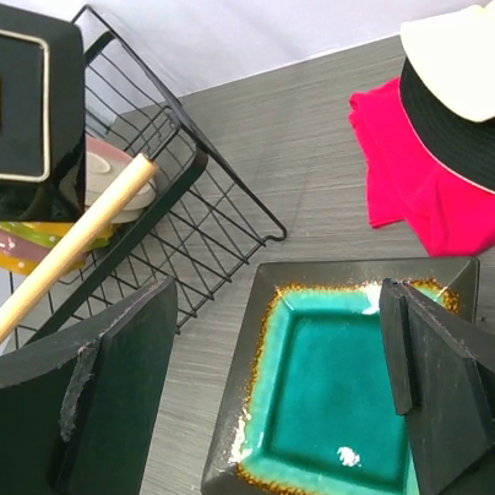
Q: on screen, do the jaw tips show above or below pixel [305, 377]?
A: Above.
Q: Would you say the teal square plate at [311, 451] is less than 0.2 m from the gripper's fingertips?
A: No.
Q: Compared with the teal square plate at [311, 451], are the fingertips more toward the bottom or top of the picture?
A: Top.
